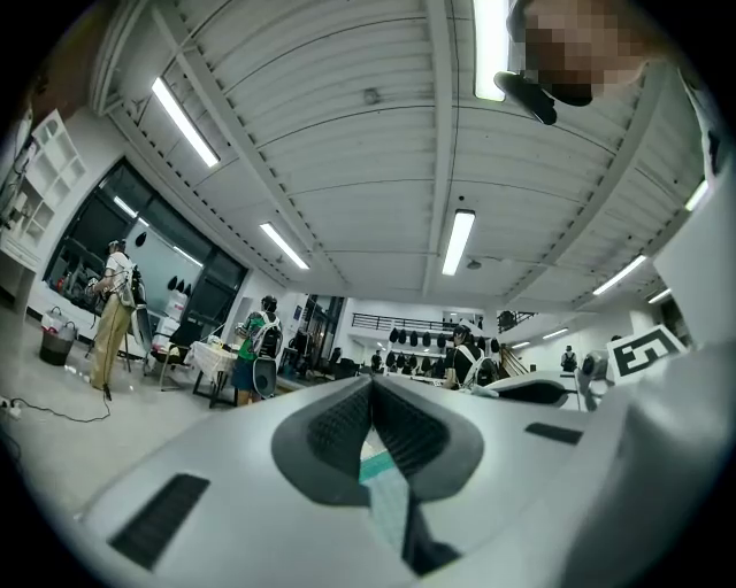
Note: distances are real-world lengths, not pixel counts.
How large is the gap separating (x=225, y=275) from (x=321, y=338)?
319.7 cm

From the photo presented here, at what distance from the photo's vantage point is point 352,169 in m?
1.58

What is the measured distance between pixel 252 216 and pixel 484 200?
330.9cm

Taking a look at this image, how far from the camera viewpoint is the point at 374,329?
16.941 ft

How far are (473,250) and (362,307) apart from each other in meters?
4.01

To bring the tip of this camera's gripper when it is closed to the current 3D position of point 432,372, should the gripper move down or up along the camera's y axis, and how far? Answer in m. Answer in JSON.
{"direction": "down", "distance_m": 1.274}

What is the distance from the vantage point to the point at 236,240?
116.49 inches

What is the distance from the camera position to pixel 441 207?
1.66 metres

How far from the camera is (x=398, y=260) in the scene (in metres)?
2.93

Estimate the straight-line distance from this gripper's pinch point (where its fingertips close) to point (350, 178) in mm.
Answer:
2063

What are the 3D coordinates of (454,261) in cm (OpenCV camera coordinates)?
(112.6, -41.9, 212.9)

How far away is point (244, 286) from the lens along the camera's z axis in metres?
3.41

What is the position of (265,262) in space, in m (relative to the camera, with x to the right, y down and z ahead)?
(-2.460, -0.728, 3.723)

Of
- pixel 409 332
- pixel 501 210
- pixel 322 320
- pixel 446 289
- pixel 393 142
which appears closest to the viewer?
pixel 393 142

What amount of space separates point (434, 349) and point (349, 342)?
3.16 metres

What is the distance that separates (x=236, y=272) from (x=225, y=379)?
7.564ft

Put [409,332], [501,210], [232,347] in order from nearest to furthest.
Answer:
1. [501,210]
2. [232,347]
3. [409,332]

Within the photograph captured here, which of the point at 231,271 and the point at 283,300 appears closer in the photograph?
the point at 231,271

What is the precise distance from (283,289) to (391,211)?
366.7 centimetres

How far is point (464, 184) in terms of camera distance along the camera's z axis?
1.47 m

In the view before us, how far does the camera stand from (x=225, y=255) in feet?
10.08

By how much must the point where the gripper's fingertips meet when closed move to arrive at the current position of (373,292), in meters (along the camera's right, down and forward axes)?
(0.088, -0.072, 3.967)

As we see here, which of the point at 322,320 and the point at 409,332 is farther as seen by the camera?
the point at 322,320

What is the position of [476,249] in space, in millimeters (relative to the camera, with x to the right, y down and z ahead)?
(1579, -638, 2277)

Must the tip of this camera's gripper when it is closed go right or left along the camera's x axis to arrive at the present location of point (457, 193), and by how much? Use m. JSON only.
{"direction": "right", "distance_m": 0.932}

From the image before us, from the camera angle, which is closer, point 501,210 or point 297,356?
point 501,210

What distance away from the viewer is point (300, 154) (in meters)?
1.47
